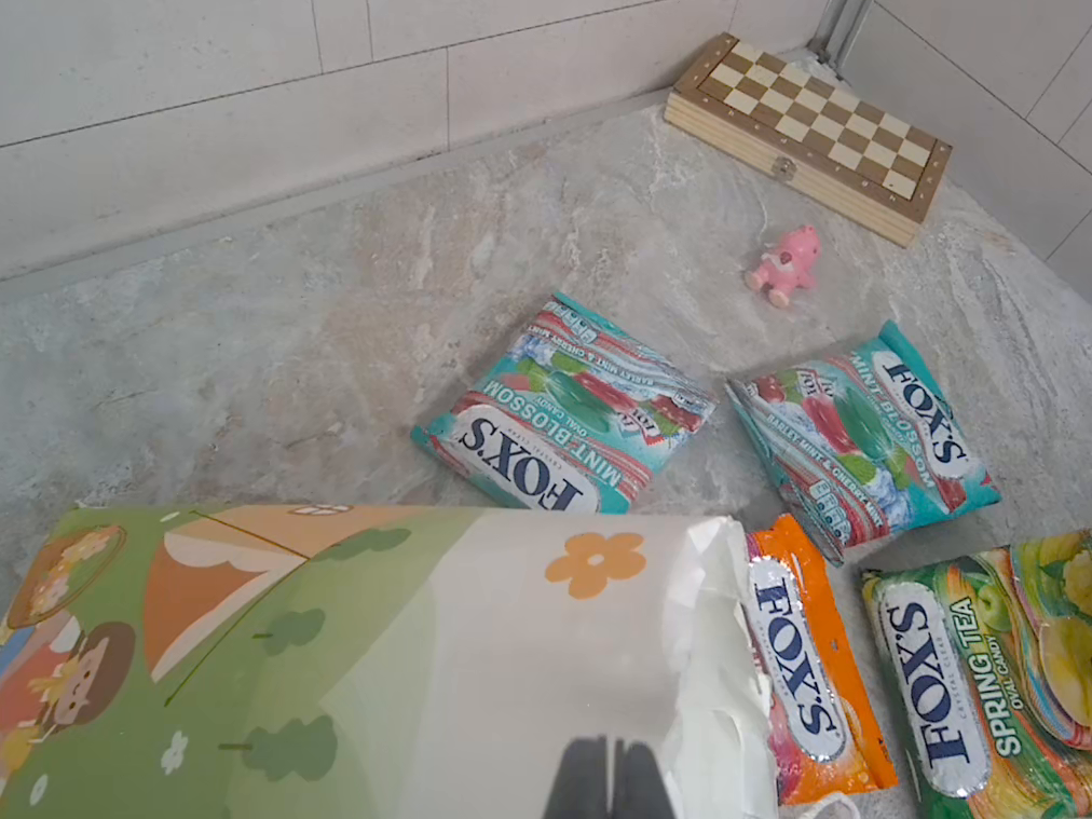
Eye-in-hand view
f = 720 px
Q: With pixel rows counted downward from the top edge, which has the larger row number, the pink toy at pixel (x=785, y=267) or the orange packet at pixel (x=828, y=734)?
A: The orange packet
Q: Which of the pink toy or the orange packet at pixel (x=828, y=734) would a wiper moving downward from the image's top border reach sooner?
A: The pink toy
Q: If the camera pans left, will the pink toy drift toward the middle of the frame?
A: No
